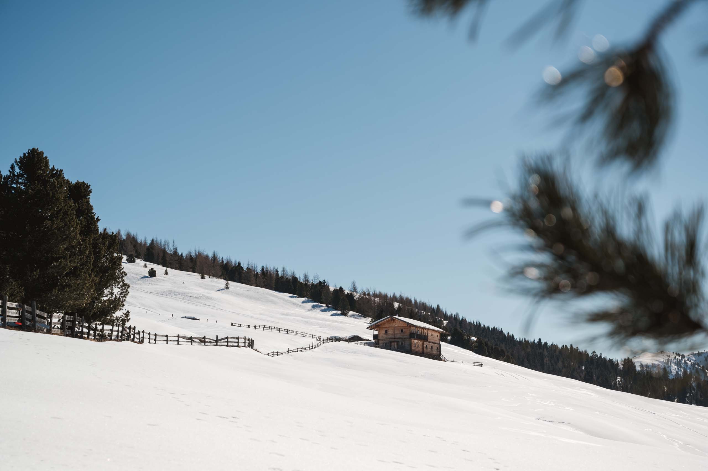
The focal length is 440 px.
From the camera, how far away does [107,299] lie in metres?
30.7

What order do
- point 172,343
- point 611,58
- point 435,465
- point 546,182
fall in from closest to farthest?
point 546,182, point 611,58, point 435,465, point 172,343

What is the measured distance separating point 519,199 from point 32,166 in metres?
29.9

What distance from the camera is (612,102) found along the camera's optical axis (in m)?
1.92

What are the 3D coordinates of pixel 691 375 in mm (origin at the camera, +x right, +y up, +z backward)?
(1664, -689, -2174)

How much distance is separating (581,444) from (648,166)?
1874 centimetres

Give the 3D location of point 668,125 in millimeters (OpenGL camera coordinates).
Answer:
(1405, 494, -1967)

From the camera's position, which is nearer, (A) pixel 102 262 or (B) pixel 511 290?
(B) pixel 511 290

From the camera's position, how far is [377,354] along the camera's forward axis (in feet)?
163

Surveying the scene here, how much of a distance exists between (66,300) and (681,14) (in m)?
29.0

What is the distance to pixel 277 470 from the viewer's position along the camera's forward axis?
27.2 ft

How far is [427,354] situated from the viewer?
63844 mm

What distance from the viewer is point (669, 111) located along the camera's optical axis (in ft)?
6.43

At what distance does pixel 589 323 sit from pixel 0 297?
2873 centimetres

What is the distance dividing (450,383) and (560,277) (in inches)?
1513

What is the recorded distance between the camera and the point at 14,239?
77.9 feet

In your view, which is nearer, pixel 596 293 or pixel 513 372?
pixel 596 293

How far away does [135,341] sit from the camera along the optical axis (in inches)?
1277

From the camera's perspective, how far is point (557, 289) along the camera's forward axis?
1.58 metres

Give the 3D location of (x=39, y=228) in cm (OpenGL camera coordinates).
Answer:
(-1709, 38, -2394)

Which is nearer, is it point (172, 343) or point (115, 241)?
point (115, 241)

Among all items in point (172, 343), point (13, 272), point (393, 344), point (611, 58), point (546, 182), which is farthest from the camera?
point (393, 344)

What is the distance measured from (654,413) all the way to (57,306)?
1970 inches
